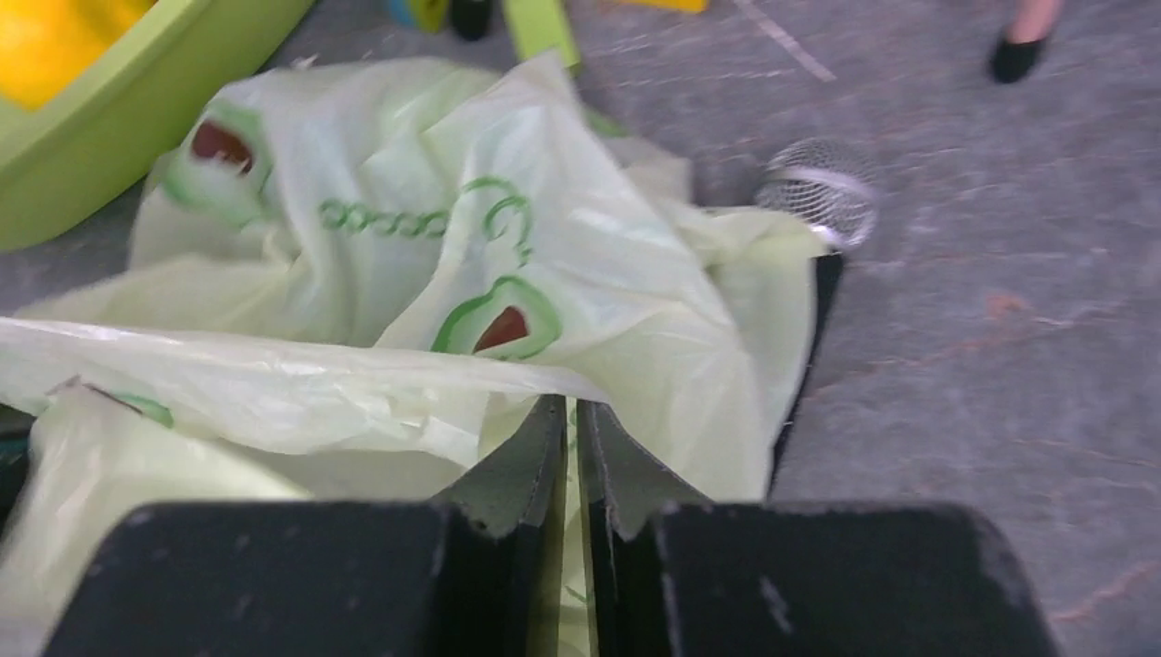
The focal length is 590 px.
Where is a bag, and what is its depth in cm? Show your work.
Position in the image: (408, 226)
Edges: (134, 233), (812, 293)
Apparent size = sqrt((812 - 134)^2 + (293 - 233)^2) = 681 px
Actual size: about 26.4 cm
Depth = focal length * actual size / apparent size = 590 * 26.4 / 681 = 22.9 cm
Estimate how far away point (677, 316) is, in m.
0.184
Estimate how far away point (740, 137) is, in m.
0.281
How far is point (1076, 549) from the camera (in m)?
0.264
